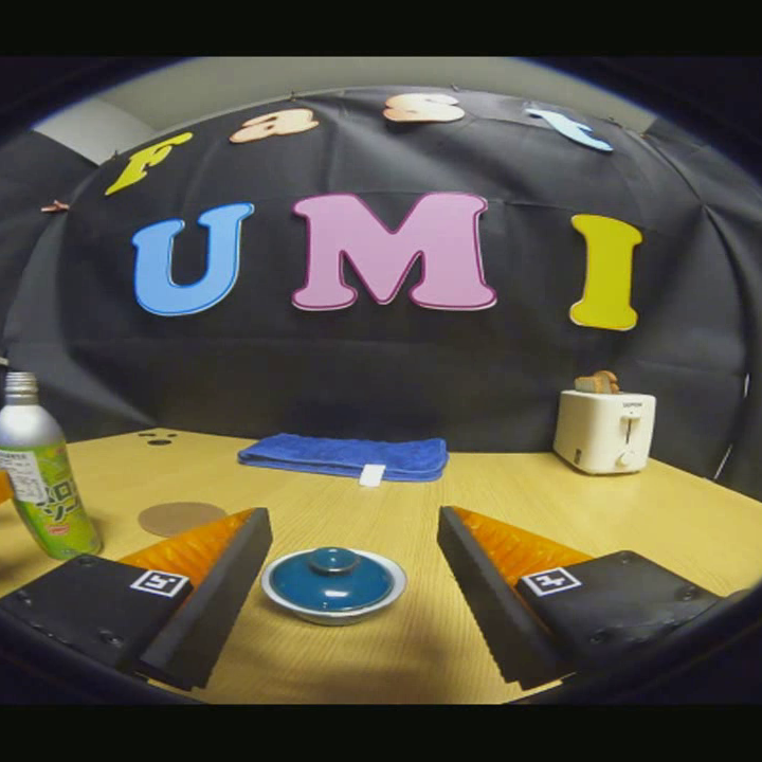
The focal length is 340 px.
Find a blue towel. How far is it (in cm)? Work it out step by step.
Position in the image: (297, 453)
Edge pixels: (239, 454), (446, 460)
Apparent size = √((446 − 239)² + (460 − 454)²) = 207 px
Physical size ≈ 35.8 cm
Distance from the camera = focal length × physical size ÷ apparent size = 340 × 35.8 ÷ 207 = 58.8 cm
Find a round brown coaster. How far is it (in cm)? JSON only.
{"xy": [166, 520], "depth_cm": 30.0}
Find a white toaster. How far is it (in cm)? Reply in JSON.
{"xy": [603, 427], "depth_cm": 40.8}
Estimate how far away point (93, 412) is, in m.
0.726
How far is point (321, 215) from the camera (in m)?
0.528
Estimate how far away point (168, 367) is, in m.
0.700
